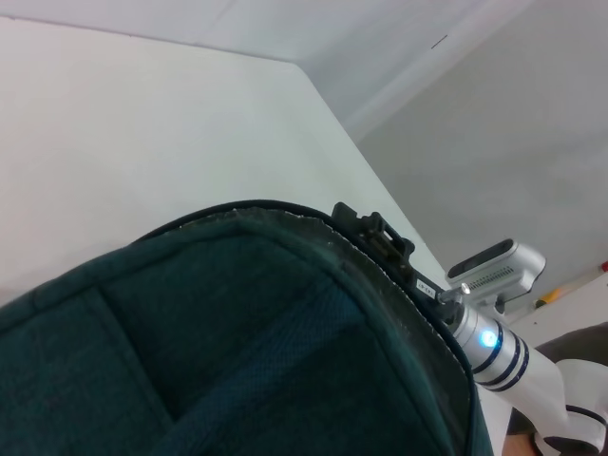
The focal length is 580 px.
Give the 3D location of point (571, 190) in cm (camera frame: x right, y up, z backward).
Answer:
(68.7, 10.1, -146.9)

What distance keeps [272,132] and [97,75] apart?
244 mm

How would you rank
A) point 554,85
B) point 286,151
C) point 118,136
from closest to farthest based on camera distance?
point 118,136, point 286,151, point 554,85

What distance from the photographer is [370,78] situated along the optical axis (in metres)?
1.16

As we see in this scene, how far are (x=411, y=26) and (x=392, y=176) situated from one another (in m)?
0.66

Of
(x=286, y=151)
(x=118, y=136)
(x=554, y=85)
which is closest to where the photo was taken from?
(x=118, y=136)

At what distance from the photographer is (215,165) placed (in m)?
0.56

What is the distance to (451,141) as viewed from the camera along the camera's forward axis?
1.54 m

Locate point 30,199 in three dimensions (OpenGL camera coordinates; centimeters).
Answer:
(-17.1, 2.0, -37.4)

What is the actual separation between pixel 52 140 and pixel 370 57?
73.1cm

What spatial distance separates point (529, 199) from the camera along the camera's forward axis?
151.6 cm

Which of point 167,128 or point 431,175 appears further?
point 431,175

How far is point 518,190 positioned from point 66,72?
1.29 m

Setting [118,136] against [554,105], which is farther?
[554,105]

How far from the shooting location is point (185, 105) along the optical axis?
0.58m

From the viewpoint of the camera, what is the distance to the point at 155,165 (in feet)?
1.61

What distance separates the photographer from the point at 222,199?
1.774 feet

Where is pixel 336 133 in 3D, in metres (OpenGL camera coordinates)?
(0.058, 0.145, -0.861)

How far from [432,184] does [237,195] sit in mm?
1124

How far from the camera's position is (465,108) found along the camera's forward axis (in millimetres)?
1500

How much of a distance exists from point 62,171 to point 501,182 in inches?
52.01

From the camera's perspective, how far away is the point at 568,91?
1.40 metres

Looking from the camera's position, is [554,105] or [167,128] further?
[554,105]
